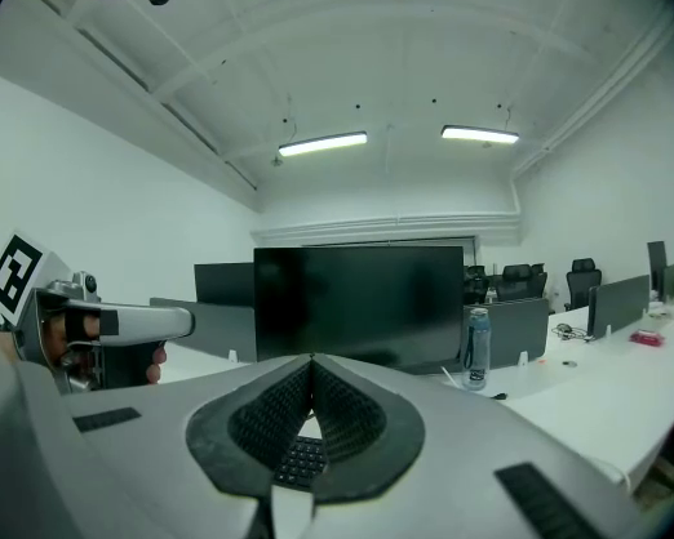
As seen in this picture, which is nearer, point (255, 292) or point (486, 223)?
point (255, 292)

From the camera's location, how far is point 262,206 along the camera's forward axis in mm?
3908

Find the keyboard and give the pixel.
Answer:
(300,458)

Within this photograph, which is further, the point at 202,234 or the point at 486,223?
the point at 486,223

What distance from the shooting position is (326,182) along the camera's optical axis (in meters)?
3.601

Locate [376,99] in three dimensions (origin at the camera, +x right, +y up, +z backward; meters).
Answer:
(0.602, 2.305, -2.135)

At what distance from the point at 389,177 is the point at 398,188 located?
0.282 metres

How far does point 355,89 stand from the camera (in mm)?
1971

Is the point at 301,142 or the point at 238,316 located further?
the point at 301,142

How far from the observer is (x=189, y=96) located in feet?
5.237

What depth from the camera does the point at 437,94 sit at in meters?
1.964

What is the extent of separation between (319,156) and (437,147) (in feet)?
6.996

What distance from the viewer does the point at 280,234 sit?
12.439 ft

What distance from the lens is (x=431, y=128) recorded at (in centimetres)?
250.2

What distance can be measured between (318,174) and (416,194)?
75.34 inches

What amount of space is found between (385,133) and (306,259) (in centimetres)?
314.7

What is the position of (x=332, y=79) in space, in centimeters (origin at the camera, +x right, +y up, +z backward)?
(1.1, 234.8, -180.5)

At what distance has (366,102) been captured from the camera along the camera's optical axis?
218.4cm
